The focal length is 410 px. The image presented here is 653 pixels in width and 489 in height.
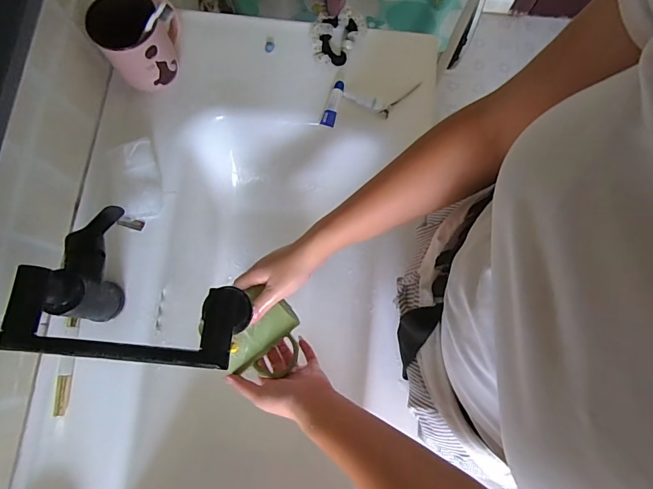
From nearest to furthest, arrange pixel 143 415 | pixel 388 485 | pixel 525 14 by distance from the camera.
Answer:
pixel 388 485, pixel 143 415, pixel 525 14

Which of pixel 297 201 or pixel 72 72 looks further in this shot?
pixel 297 201

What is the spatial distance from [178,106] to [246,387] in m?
0.40

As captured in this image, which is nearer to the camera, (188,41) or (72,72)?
(72,72)

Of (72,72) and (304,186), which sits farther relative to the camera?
(304,186)

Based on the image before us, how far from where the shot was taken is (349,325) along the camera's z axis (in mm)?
600

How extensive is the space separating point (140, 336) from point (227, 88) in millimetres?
369

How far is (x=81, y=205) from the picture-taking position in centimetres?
54.4

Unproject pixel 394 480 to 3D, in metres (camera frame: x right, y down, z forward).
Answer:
(0.056, 0.193, 0.335)

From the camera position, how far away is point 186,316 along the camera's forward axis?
601 millimetres

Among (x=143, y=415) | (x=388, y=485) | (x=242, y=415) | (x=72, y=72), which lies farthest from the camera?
(x=242, y=415)

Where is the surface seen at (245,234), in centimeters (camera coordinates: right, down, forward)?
(-13.3, -1.6, 67.3)

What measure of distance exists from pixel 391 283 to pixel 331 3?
25.66 inches

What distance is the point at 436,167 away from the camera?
0.38 m

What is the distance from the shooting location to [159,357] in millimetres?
353

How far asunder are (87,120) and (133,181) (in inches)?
4.10

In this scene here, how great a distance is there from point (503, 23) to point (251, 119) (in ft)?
4.87

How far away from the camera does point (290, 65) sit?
2.018ft

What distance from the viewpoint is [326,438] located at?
40.5 centimetres

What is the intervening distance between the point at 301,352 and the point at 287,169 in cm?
28.0

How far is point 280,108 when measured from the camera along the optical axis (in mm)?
609

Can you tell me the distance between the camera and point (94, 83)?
0.56 metres

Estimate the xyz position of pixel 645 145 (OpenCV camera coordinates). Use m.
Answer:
(0.123, -0.038, 0.158)
